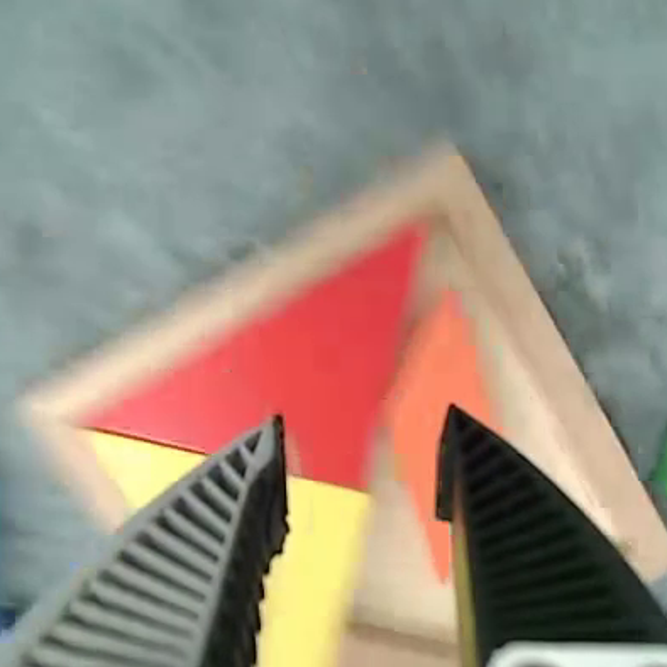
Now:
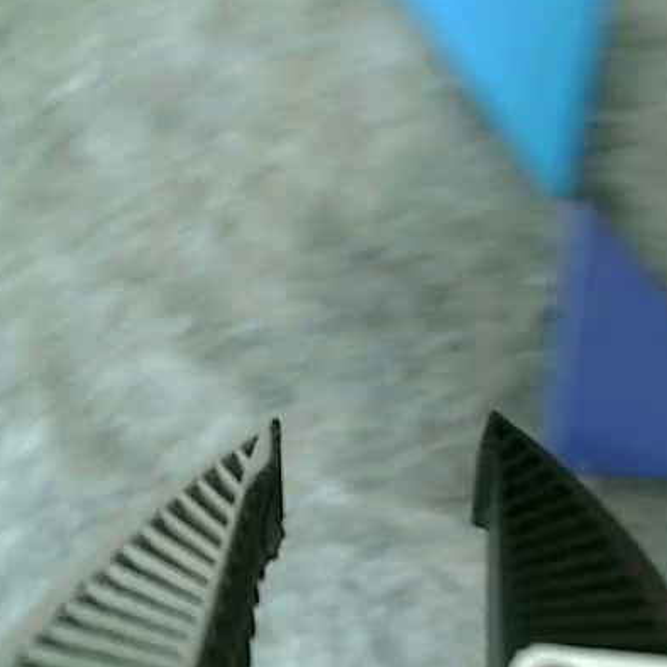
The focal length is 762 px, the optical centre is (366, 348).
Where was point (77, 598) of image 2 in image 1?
on the gripper
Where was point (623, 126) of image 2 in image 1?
[25, 547]
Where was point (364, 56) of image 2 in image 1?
out of view
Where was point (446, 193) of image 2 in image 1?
out of view
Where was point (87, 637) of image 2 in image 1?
on the gripper
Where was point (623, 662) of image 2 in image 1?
on the gripper
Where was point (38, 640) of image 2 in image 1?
on the gripper
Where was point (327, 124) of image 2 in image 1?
out of view
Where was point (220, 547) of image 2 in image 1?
on the gripper
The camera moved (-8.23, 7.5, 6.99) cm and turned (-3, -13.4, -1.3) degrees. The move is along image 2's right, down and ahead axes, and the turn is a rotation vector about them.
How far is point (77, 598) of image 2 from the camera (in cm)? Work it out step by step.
In image 1: it moves with the camera, so can't triangulate
Depth ≈ 8.7 cm
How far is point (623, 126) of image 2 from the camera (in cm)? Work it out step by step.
In image 1: (25, 547)
Lens distortion: small
Corrected for the turn = (25, 547) rotated by (3, 13.4, 1.3) degrees = (221, 487)
Parallax in x = 221 − 623 = -402 px
Pixels from centre = 221 − 366 = -145 px
Depth = (focal length × move right − pixels from centre × move ahead) ÷ parallax = (762 × (-8.23) − (-145) × 6.99) ÷ (-402) = (-6271.26 − (-1013.55)) ÷ (-402) = -5257.71 ÷ (-402) = 13.1 cm
